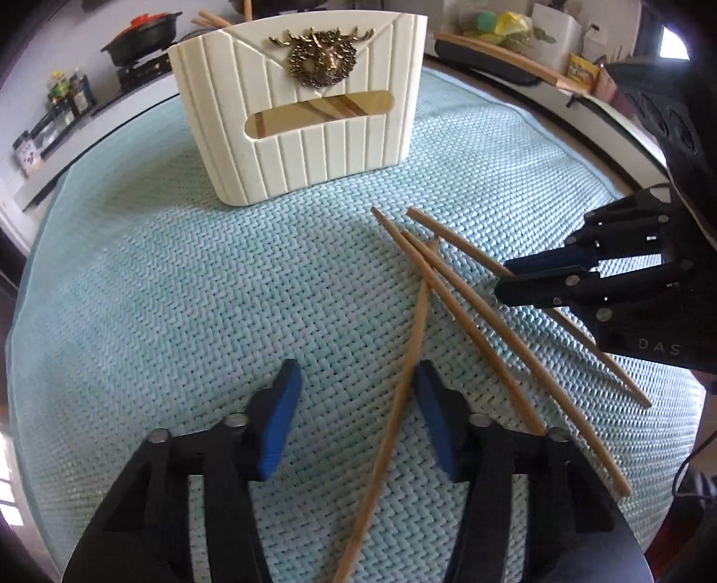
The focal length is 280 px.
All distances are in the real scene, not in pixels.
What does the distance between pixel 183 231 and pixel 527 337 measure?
0.769ft

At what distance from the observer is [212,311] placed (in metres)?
0.140

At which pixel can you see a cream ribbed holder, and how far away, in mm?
[304, 134], 150 mm

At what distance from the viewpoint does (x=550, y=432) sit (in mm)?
65

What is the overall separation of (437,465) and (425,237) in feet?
0.416

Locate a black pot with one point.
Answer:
(138, 35)

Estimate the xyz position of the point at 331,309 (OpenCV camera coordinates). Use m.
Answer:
(-0.012, 0.006, 0.141)

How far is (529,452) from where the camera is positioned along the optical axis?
6.2cm

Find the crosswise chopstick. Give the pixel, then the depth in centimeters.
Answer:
(403, 381), 11.9 centimeters

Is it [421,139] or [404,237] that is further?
[421,139]

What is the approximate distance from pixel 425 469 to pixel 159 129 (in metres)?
0.493

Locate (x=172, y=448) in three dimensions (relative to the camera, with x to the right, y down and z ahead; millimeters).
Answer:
(-56, 46, 61)

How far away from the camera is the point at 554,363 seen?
12.3cm

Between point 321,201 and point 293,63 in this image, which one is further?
point 321,201

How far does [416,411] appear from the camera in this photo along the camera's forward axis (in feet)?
0.380

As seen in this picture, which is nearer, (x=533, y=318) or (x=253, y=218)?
(x=533, y=318)

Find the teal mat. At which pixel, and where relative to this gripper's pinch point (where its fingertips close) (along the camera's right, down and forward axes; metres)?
[179, 292], offset (-0.109, -0.038, 0.015)

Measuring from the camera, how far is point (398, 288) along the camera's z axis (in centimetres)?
14.5

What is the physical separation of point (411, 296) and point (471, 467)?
94 millimetres

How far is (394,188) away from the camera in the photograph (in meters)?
0.191

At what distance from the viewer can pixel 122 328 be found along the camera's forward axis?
0.131 metres
